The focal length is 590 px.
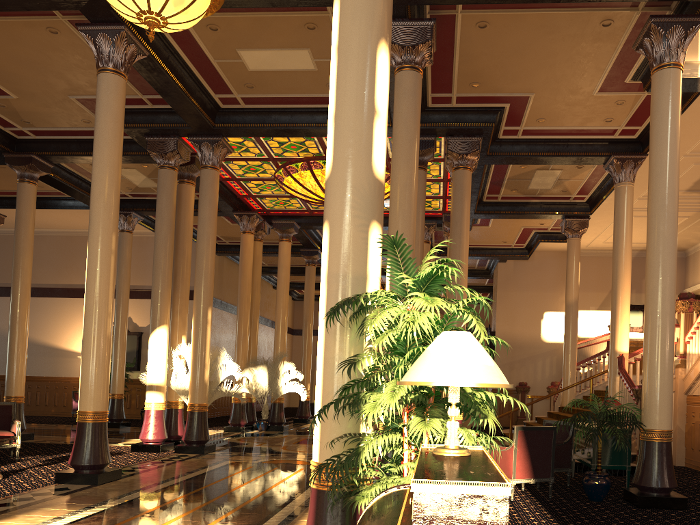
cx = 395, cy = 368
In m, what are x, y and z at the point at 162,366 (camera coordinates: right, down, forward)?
(-4.41, -0.03, 11.17)

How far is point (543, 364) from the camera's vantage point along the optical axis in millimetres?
21220

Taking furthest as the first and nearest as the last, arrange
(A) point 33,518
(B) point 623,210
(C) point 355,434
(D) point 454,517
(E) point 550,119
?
1. (B) point 623,210
2. (E) point 550,119
3. (A) point 33,518
4. (C) point 355,434
5. (D) point 454,517

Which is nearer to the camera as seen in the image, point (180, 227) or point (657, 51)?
point (657, 51)

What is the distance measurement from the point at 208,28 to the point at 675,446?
1049cm

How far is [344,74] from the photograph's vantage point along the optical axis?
132 inches

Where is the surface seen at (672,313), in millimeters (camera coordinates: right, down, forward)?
(3331, -665, 7187)

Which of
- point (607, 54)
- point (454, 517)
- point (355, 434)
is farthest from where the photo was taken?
point (607, 54)

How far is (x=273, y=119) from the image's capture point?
1060 cm

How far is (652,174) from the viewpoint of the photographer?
7.33 metres

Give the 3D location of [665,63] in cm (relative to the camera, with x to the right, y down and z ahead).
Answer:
(323, -372, 727)

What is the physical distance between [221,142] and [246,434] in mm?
7243

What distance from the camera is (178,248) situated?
1200 centimetres

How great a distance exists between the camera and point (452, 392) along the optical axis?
2.14 metres

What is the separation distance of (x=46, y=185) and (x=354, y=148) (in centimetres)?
1511

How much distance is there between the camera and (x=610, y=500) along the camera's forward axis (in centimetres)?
749

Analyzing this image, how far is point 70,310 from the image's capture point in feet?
65.7

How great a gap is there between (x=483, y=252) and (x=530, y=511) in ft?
49.4

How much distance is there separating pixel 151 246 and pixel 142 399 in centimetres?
513

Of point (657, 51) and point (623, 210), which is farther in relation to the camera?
point (623, 210)

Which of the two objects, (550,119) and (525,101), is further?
(550,119)

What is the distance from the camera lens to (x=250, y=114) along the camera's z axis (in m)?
10.6

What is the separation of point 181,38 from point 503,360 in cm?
1529
